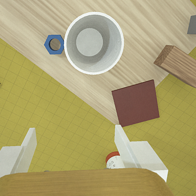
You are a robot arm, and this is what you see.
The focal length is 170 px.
the block near column 181, row 65 depth from viewpoint:
311 mm.
the nut near column 48, row 45 depth from viewpoint:
289 mm.
the cup near column 94, row 43 depth from viewpoint:
308 mm.
the tile near column 136, row 103 depth from viewpoint:
356 mm.
the spot at pixel column 117, row 56 depth from viewpoint:
234 mm.
the spot at pixel column 92, row 21 depth from viewpoint:
245 mm.
